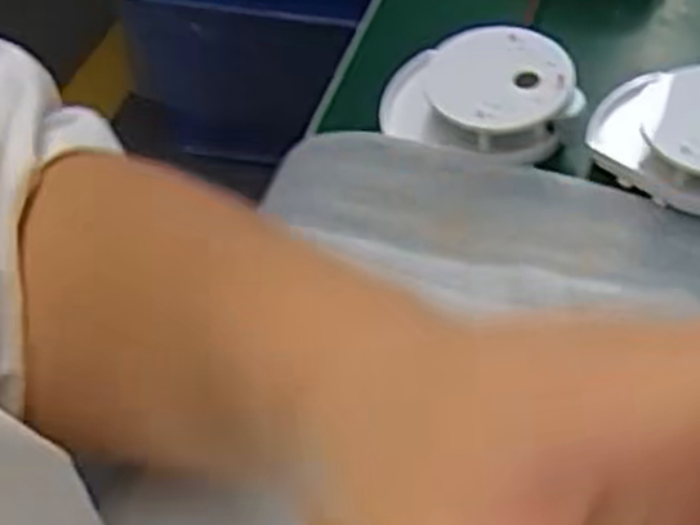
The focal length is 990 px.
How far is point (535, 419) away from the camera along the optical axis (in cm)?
14.1

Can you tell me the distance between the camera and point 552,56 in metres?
0.417

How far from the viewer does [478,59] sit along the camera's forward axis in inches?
17.00

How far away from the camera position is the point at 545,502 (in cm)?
13.8

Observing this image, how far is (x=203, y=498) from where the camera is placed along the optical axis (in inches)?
13.24

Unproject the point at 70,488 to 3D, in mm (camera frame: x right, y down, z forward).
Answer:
(-67, 56, 274)

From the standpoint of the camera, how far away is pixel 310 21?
46.28 inches

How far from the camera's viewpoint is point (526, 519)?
0.139m

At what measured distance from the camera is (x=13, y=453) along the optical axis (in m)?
0.258

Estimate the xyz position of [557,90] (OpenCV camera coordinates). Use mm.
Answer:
(88, -73, 410)

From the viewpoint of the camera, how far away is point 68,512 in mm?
275
